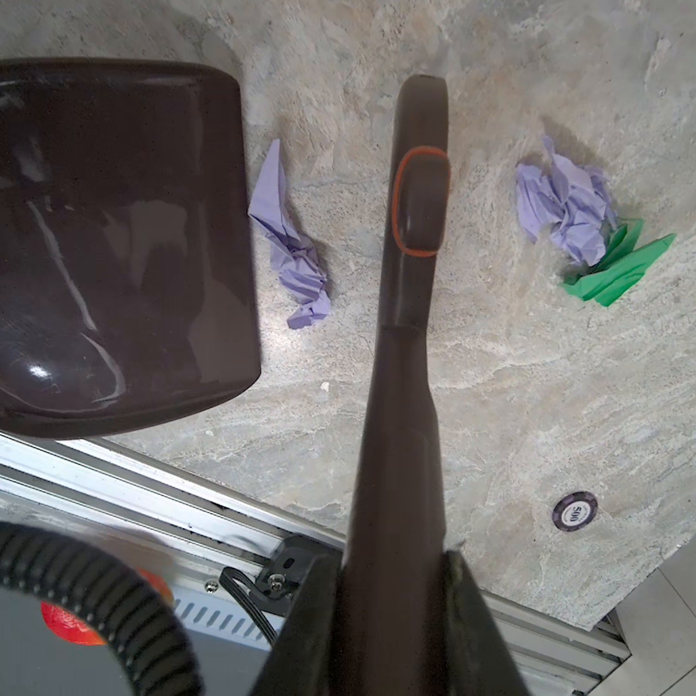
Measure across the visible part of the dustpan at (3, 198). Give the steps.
True span ≈ 17.6 cm
Opposite edges: (2, 60), (6, 430)
Span in pixels = √((6 − 2)² + (430 − 60)²) = 370 px
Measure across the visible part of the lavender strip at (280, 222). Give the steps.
True span ≈ 8.9 cm
Opposite edges: (261, 168), (315, 322)
Span in pixels = √((315 − 261)² + (322 − 168)²) = 163 px
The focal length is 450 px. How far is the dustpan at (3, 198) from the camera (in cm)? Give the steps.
Distance from the camera = focal length × true span ÷ span in pixels = 450 × 17.6 ÷ 370 = 21.4 cm
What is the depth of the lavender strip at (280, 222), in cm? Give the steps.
Distance from the camera = focal length × true span ÷ span in pixels = 450 × 8.9 ÷ 163 = 24.6 cm
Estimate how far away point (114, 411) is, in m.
0.266
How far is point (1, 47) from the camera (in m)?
0.206
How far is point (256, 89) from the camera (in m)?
0.229
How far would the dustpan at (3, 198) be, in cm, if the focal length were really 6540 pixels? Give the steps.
Distance from the camera = focal length × true span ÷ span in pixels = 6540 × 17.6 ÷ 370 = 311.1 cm
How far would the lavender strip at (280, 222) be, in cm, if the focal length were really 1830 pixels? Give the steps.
Distance from the camera = focal length × true span ÷ span in pixels = 1830 × 8.9 ÷ 163 = 99.9 cm
